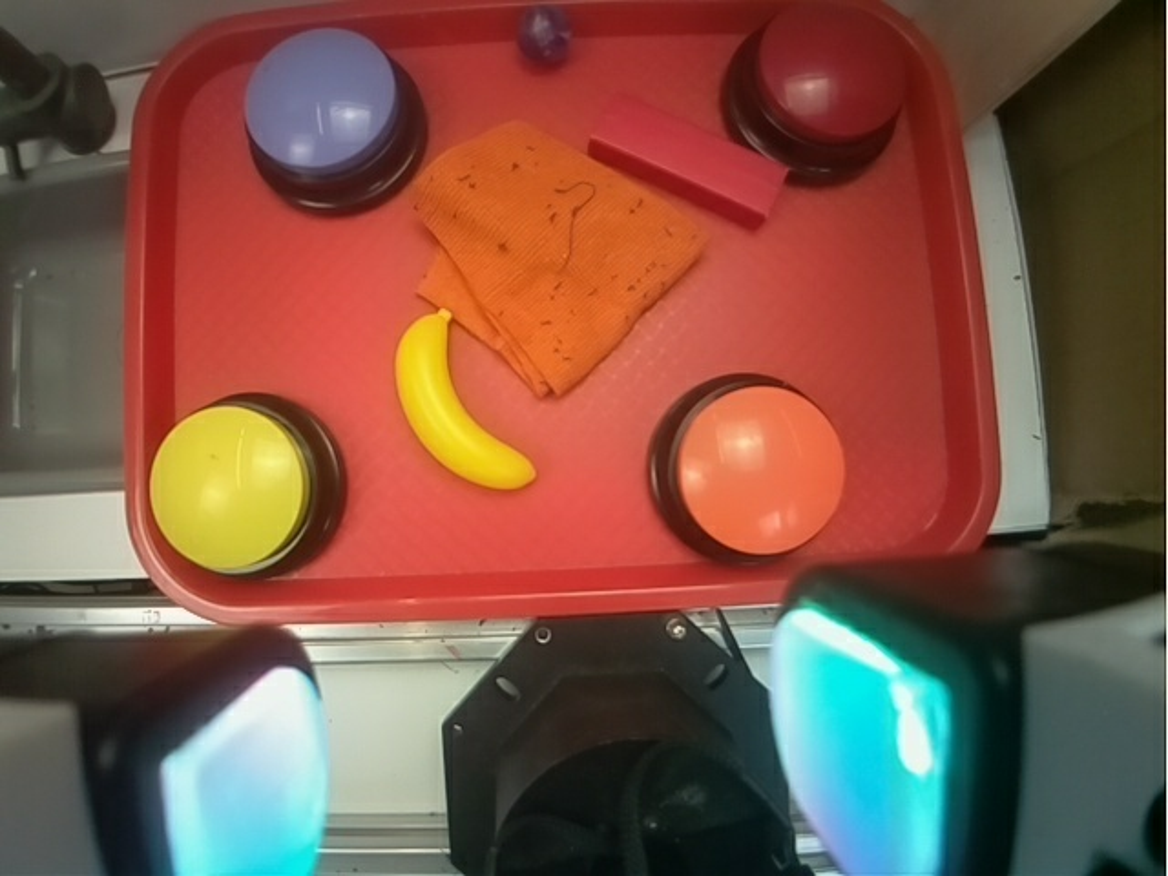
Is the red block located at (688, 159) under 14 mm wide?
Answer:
nope
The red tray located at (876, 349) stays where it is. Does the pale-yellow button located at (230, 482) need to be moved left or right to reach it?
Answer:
right
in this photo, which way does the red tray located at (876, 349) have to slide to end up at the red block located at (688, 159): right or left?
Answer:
left
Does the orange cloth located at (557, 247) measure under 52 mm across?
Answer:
nope
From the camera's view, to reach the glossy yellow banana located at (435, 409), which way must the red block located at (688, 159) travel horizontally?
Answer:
left
